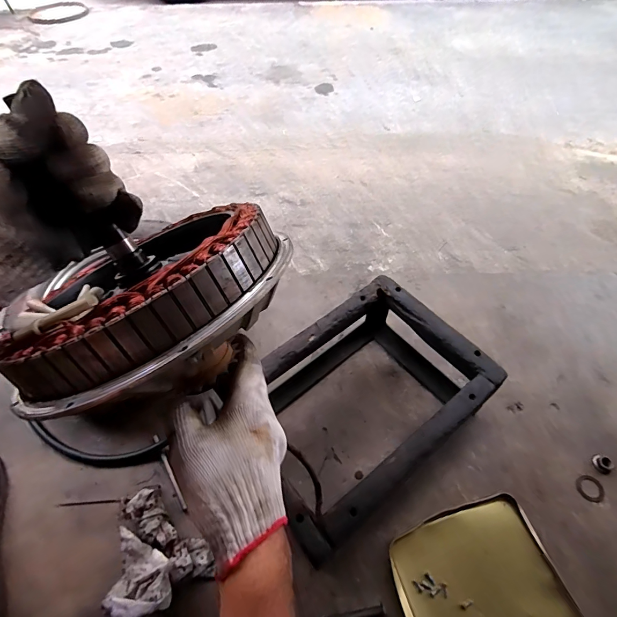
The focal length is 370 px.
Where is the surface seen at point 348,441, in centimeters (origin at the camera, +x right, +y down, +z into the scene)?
(6.9, 22.9, 63.5)

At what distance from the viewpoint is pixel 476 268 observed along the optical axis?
0.879 meters

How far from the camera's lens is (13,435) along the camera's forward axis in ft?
2.145

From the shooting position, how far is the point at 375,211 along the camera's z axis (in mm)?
1069

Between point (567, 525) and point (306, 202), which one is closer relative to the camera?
point (567, 525)

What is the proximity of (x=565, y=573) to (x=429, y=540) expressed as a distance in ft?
0.615

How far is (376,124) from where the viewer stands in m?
1.760

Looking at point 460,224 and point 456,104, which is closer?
point 460,224

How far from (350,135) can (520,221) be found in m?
0.923

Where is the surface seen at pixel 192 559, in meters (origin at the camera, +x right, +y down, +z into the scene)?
(-0.167, 0.362, 0.530)

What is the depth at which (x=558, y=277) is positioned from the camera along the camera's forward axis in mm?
860

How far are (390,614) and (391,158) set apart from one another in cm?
135.5

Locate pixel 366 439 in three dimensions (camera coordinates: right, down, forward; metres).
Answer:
(0.101, 0.226, 0.637)

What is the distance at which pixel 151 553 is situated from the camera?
52.0 centimetres

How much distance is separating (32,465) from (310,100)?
1.955 metres

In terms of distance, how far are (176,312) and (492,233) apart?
39.35 inches

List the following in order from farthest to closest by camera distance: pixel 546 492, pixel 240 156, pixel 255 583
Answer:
1. pixel 240 156
2. pixel 546 492
3. pixel 255 583

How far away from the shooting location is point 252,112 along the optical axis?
6.096 ft

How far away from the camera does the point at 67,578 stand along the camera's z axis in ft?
1.716

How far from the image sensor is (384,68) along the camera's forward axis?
2.222 m

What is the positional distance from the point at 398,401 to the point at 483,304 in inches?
12.23

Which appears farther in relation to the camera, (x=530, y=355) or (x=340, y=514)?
(x=530, y=355)

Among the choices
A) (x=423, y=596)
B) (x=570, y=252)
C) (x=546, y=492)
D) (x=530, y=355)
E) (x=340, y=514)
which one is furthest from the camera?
(x=570, y=252)
